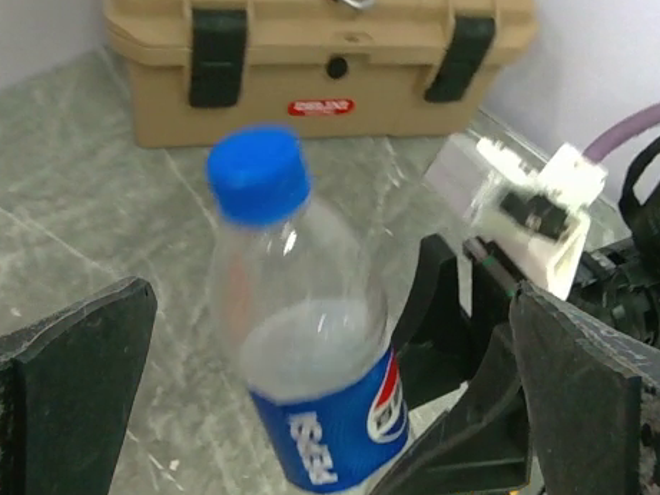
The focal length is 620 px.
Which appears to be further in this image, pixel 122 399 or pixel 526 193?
pixel 526 193

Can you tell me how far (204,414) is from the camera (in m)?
0.55

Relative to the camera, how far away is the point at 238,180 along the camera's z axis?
7.20 inches

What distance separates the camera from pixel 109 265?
0.61m

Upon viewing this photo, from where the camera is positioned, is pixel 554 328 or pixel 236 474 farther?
pixel 236 474

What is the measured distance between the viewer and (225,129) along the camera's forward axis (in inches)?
27.11

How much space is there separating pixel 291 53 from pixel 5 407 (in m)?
0.54

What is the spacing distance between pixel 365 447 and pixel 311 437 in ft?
0.09

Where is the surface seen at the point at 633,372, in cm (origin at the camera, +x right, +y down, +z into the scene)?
(4.4, 1.8, 8.9)

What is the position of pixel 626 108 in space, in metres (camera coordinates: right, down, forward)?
(0.376, -0.177, 0.760)

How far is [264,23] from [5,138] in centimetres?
31.7

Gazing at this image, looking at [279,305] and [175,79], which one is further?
[175,79]

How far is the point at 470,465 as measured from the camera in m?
0.29

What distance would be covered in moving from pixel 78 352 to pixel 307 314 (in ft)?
0.36

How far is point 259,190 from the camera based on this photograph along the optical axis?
0.18m

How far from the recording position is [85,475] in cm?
11.7

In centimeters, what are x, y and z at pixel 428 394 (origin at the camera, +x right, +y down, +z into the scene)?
(5.4, 8.0, 33.9)

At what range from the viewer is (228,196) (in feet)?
0.62

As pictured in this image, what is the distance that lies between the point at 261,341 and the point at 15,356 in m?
0.13

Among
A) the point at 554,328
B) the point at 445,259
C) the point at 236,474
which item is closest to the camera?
the point at 554,328

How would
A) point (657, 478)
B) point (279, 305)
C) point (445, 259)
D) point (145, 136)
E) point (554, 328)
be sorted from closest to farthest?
point (657, 478) < point (554, 328) < point (279, 305) < point (445, 259) < point (145, 136)

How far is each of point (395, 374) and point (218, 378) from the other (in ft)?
1.12

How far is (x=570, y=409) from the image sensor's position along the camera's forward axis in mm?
107
